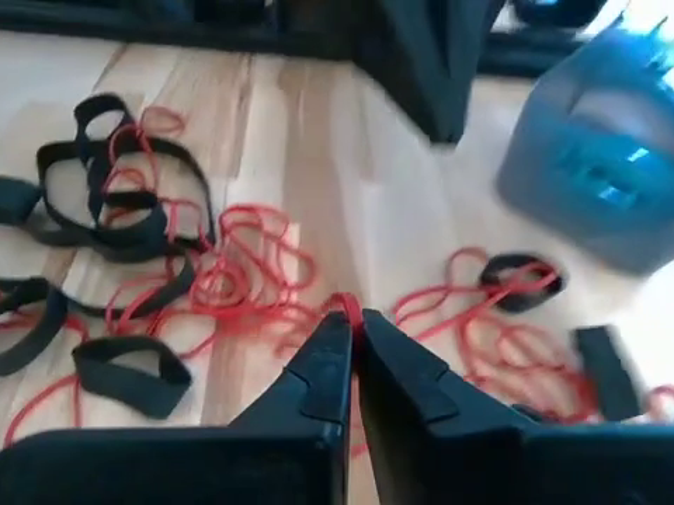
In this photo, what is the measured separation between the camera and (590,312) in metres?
0.290

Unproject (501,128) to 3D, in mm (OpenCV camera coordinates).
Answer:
(145, -110, 411)

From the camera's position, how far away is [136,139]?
12.39 inches

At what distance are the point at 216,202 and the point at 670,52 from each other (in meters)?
0.429

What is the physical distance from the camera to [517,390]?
0.806 feet

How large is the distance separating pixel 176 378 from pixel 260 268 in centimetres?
8.4

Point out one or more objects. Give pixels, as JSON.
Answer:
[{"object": "red rubber band", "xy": [340, 300]}]

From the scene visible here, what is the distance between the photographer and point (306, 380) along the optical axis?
2.73 inches

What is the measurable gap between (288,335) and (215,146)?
0.170 metres

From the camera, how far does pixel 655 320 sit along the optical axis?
11.51 inches

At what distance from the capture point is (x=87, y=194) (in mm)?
290

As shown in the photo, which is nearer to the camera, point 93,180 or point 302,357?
point 302,357

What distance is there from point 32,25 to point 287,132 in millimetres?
273

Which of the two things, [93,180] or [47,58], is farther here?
[47,58]

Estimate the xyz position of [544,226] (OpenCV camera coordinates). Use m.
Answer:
(0.147, -0.019, 0.332)

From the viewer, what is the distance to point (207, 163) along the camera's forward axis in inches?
12.91

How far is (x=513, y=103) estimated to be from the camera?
44.1 centimetres

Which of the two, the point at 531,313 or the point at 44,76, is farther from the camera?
the point at 44,76
